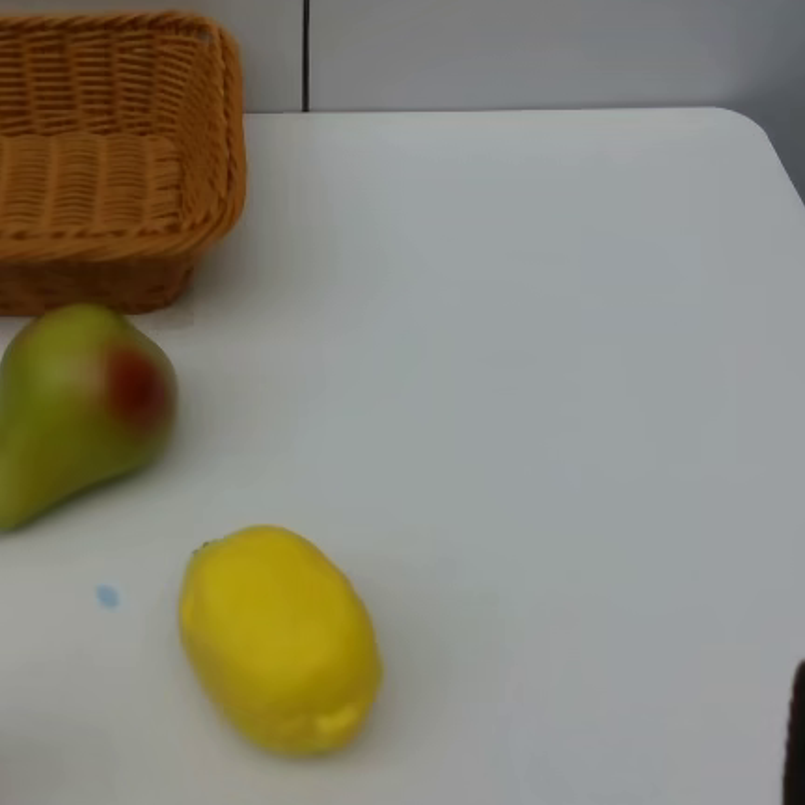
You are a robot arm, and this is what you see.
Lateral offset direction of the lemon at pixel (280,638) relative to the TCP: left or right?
Left
